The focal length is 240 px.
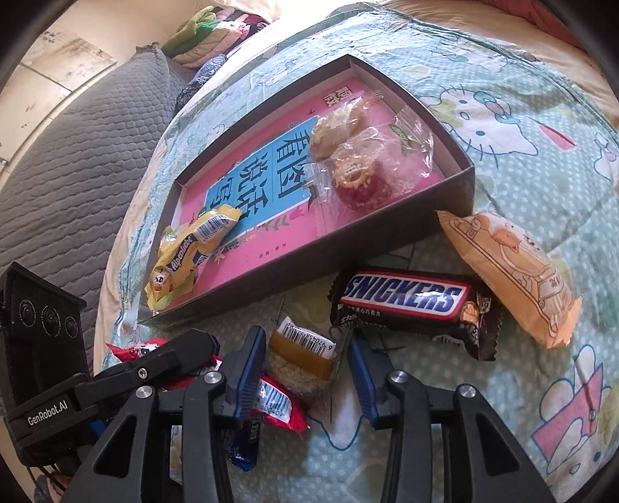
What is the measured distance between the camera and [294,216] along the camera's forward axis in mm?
167

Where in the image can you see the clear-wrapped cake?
[300,364]

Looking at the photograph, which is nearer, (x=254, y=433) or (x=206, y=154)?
(x=254, y=433)

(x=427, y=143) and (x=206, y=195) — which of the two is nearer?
(x=427, y=143)

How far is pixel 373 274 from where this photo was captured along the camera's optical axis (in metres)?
0.111

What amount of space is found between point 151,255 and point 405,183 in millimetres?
284

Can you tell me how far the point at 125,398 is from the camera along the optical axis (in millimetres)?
75

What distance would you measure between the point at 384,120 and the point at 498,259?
0.140m

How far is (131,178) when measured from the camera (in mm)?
650

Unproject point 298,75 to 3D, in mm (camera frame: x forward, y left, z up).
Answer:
(283, 13, 310)

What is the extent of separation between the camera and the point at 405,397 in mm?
65

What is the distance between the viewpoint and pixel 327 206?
0.437 ft

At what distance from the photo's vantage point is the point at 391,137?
9.8 centimetres

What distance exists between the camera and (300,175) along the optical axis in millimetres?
182

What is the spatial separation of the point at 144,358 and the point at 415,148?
0.166 meters

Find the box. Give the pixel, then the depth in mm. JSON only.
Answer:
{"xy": [387, 248], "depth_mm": 121}

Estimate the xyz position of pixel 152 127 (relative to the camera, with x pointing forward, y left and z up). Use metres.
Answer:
(0.766, 0.706, 0.658)

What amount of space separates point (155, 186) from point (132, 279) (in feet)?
0.821

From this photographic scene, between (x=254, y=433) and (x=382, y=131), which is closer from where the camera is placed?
(x=382, y=131)
